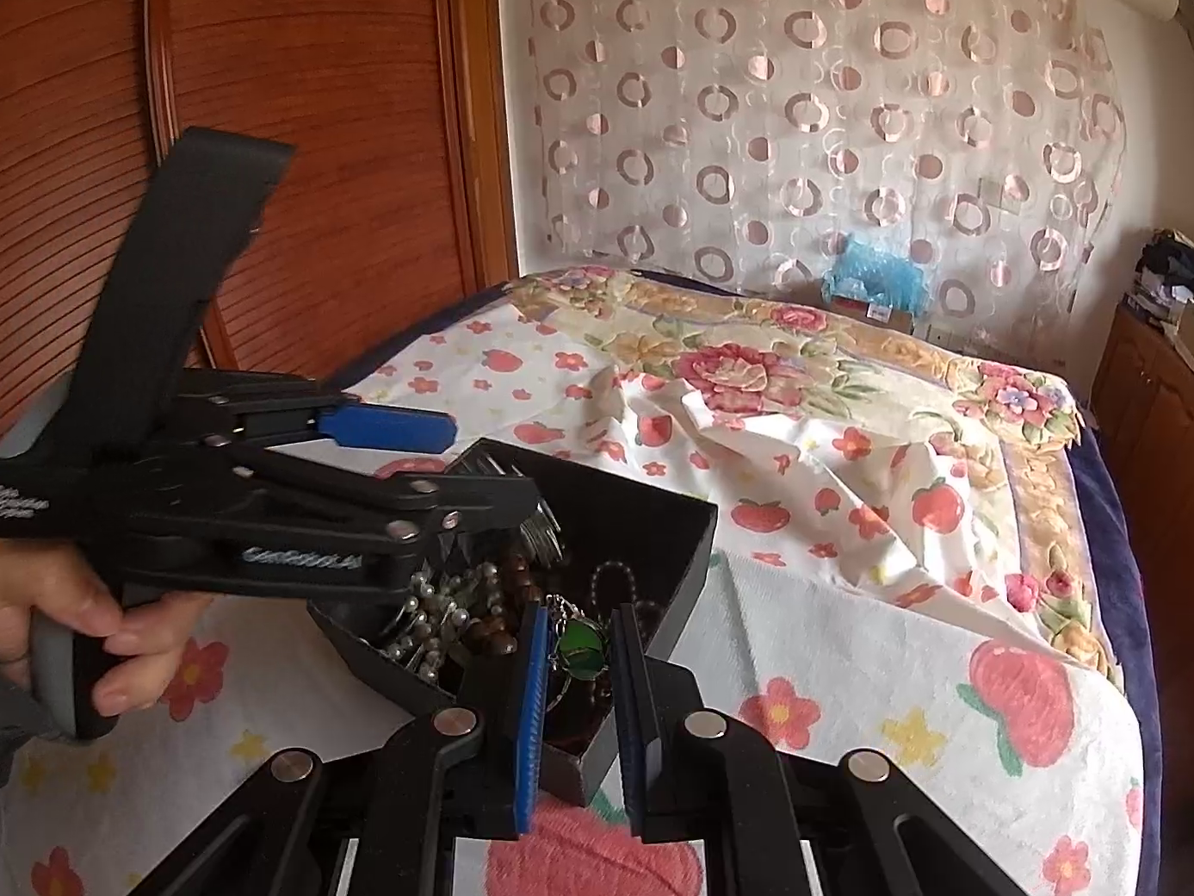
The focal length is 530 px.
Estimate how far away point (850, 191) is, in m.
1.435
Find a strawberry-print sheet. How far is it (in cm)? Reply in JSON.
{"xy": [900, 583], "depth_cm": 47.5}
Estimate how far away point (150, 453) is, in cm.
9.6
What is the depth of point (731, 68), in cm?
133.5
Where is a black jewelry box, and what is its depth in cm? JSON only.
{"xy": [660, 532], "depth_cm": 23.5}
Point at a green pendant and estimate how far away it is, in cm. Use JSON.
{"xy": [579, 645], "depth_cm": 11.9}
